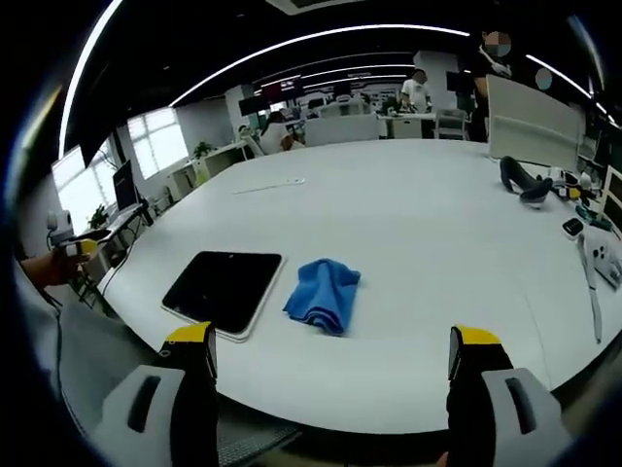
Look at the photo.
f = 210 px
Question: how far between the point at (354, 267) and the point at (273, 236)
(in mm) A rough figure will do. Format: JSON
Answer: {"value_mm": 179}

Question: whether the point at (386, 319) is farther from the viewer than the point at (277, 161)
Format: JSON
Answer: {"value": false}

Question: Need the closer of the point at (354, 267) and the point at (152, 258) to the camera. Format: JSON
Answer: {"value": "point at (354, 267)"}

